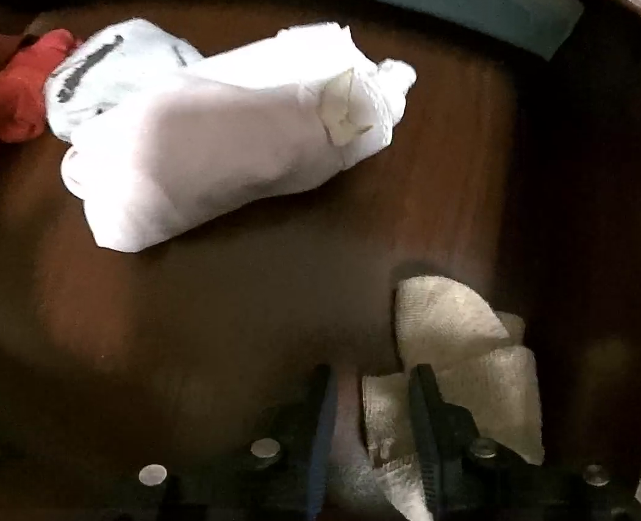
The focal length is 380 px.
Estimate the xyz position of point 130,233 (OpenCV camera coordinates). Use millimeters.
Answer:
(-74, -11, 132)

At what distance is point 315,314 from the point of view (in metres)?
0.138

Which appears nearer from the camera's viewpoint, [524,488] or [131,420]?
[524,488]

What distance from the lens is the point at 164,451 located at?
0.411 ft

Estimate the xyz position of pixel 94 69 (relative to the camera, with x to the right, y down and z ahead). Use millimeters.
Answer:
(-113, -92, 141)

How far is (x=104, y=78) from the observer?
0.467 ft

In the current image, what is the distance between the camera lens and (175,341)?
0.447 ft

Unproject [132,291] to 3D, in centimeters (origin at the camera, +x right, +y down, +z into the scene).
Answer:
(-7.9, 1.2, 14.2)

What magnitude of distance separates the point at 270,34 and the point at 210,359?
156 mm

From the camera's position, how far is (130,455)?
0.407 feet

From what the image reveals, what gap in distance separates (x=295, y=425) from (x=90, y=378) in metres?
0.099

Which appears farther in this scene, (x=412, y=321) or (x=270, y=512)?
(x=412, y=321)

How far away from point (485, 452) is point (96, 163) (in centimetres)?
15.5

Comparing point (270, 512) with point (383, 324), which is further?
point (383, 324)

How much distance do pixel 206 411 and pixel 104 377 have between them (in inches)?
1.88

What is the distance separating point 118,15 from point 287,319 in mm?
218

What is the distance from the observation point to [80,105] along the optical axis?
0.454ft

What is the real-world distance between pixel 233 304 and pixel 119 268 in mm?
55

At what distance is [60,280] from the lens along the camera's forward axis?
0.140 m

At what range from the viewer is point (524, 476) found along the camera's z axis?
0.206 feet

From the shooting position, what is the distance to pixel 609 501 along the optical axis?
0.047m
